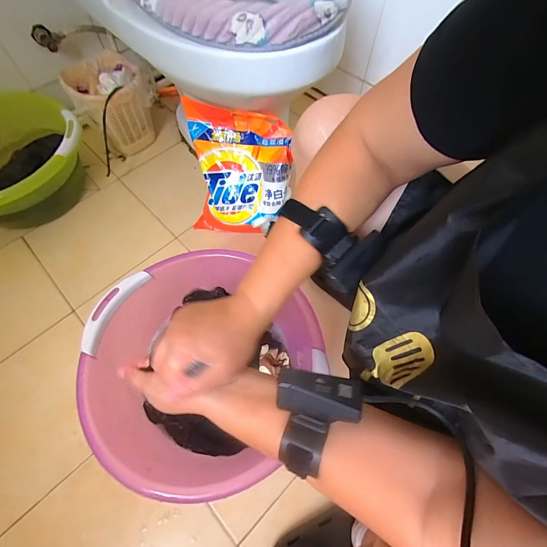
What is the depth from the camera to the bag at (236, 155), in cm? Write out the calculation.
Edges: (235, 109), (235, 232)
Actual size across the view ≈ 29.1 cm
Size in pixels = 232 - 109 = 123 px
Focal length ≈ 300 px
Depth = focal length × actual size / size in pixels = 300 × 29.1 / 123 = 71.0 cm
